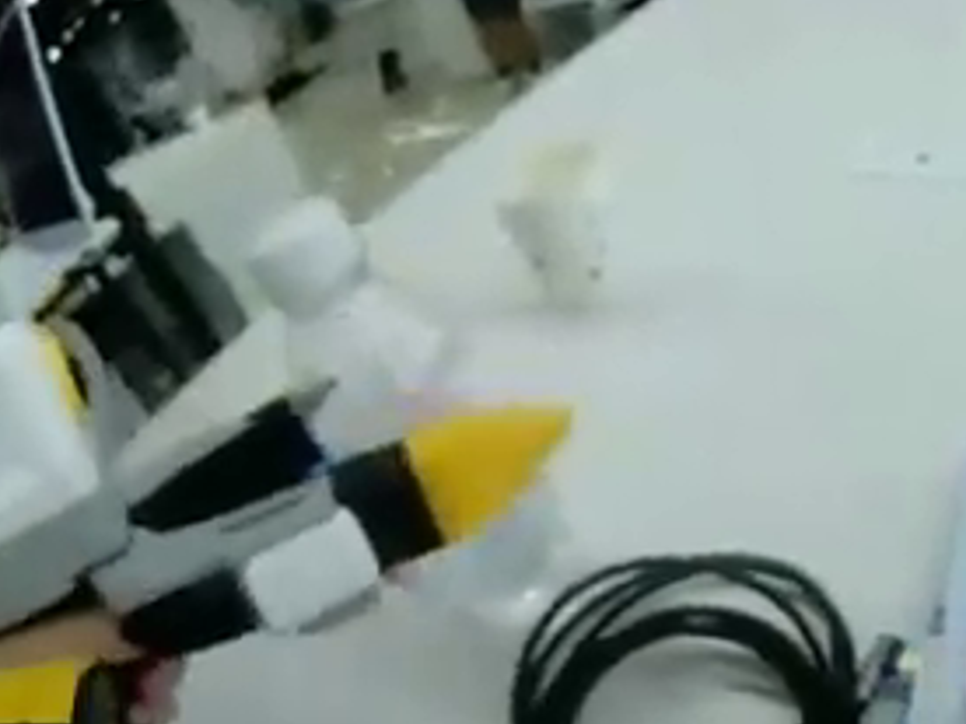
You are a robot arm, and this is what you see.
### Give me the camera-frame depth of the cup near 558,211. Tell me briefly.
Roughly 398 millimeters from the viewpoint.

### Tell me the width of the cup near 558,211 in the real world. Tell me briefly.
Something like 55 millimeters.

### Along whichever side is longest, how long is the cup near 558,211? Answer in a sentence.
I'd guess 91 millimeters.

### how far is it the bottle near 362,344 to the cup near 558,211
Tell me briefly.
Approximately 203 millimeters.

